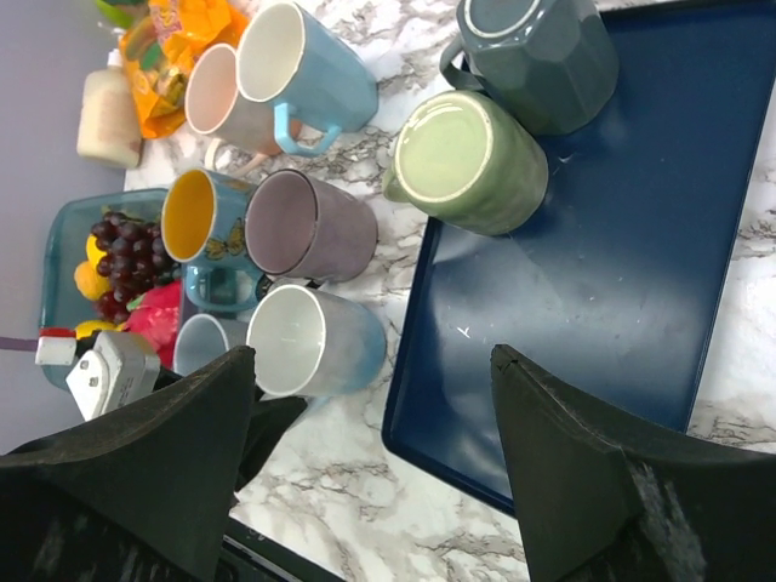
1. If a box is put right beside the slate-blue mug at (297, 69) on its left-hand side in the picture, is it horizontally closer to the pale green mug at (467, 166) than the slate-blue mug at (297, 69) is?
No.
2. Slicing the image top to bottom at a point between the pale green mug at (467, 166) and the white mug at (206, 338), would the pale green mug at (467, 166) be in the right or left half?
Right.
